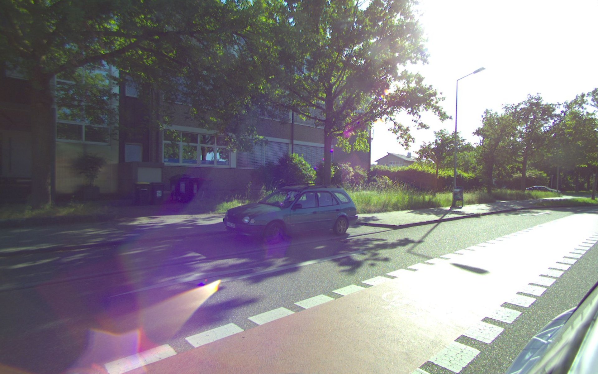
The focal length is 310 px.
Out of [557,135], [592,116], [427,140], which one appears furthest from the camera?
[557,135]

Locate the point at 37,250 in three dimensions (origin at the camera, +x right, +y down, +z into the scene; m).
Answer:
(-5.15, 1.29, 6.18)

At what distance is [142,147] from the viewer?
61.1ft

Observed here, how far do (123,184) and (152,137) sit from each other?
3.13 meters

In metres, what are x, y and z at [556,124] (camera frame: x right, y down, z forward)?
(30.18, -6.54, 35.76)

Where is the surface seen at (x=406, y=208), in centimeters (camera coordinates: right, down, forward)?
(608, 132, 1677)

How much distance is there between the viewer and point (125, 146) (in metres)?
18.1

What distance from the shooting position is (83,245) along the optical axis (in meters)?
6.67

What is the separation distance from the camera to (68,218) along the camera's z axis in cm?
866

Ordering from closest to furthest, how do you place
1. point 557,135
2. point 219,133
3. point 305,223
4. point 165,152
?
point 305,223
point 219,133
point 165,152
point 557,135

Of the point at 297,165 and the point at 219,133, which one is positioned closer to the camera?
the point at 219,133

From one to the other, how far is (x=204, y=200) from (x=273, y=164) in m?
7.46

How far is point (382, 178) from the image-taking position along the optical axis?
2718cm

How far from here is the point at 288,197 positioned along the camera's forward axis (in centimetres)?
977

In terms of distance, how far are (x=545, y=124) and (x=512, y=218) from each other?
107ft

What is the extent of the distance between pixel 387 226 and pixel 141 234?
25.8ft

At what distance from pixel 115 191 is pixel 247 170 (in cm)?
865

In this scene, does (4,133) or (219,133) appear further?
(4,133)

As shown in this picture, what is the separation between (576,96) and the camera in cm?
3149

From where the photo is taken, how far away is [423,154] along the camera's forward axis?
2402cm

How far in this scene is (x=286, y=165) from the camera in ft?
59.3

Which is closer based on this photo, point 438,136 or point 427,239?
point 427,239

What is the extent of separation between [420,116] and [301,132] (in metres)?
11.4
